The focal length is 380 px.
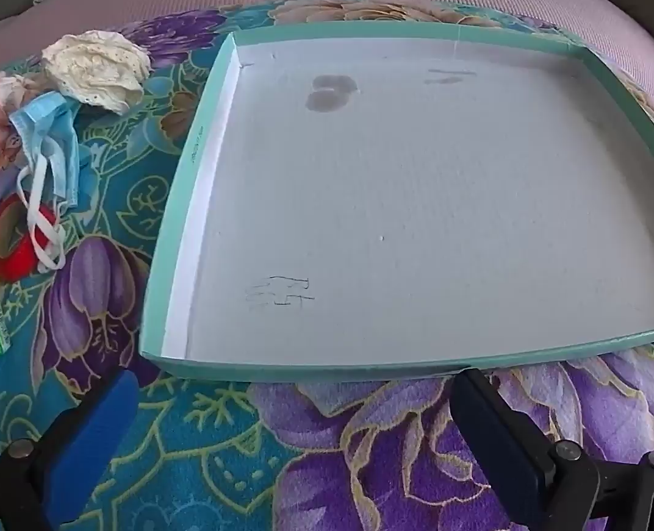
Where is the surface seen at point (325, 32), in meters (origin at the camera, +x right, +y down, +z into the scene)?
(0.002, -0.166, 0.231)

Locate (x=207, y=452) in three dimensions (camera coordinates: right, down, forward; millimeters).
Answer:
(-43, 70, 122)

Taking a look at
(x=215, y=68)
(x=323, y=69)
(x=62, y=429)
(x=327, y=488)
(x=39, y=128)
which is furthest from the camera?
(x=323, y=69)

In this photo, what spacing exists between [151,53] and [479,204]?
30.8 centimetres

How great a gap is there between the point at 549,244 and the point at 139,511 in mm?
214

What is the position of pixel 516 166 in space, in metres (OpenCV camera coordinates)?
(0.108, -0.055, 0.187)

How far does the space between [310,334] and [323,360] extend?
0.012 m

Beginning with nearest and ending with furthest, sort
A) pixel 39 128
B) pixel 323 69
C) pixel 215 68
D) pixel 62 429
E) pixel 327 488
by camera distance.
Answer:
pixel 62 429, pixel 327 488, pixel 39 128, pixel 215 68, pixel 323 69

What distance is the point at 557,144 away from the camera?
196 mm

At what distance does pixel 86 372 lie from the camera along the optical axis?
0.456ft

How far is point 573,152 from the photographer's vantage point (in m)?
0.193

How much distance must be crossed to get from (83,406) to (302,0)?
0.415 m

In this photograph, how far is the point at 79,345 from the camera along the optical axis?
14.6cm

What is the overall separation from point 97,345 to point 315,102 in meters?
0.186

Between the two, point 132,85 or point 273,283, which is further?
point 132,85

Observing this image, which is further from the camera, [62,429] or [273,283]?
[273,283]

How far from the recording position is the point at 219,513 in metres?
0.110

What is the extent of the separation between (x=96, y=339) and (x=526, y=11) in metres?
0.584

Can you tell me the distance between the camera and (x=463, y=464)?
119 millimetres

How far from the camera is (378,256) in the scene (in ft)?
0.536

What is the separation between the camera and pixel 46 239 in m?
0.165

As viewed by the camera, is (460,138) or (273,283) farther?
(460,138)

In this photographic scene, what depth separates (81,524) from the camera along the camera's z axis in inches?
3.96
